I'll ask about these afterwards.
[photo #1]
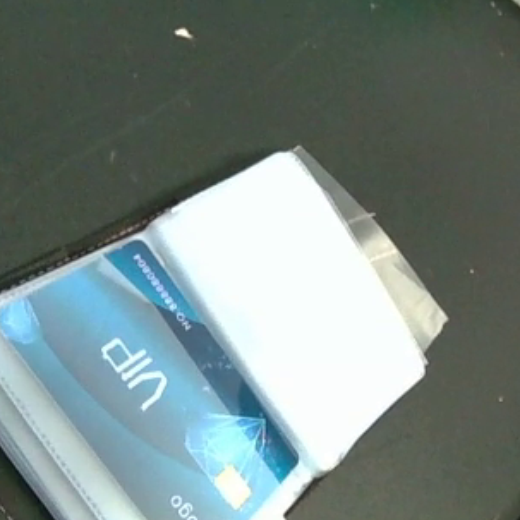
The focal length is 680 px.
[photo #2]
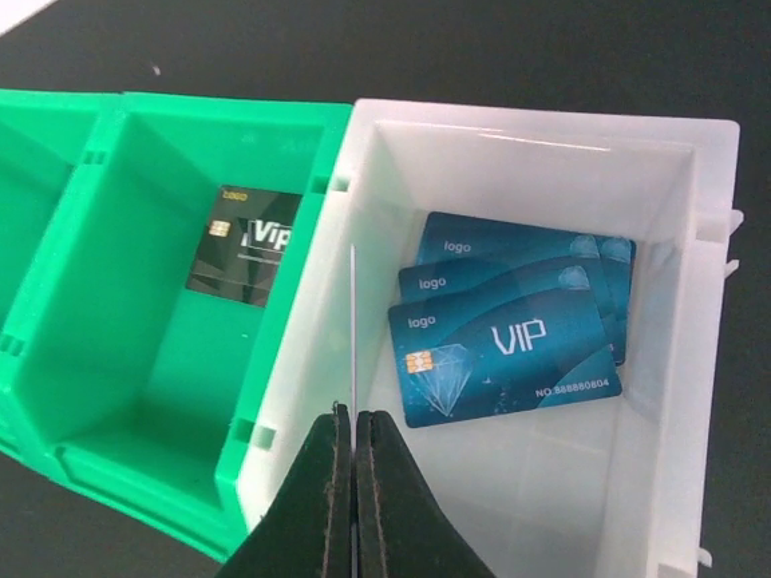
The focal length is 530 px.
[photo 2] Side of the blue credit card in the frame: right.
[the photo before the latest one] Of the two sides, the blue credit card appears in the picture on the left.
